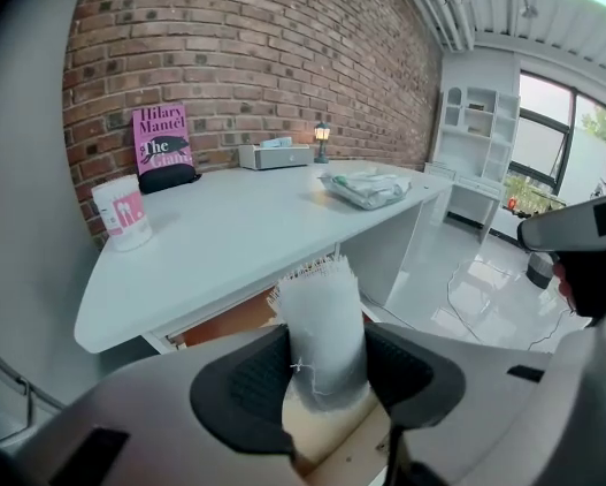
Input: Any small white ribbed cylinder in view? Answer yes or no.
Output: Yes.
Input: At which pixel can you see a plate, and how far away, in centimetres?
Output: Not in frame.
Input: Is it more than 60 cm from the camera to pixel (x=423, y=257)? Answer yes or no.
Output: Yes.
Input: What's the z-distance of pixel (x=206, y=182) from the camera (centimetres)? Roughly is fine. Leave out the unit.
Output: 43
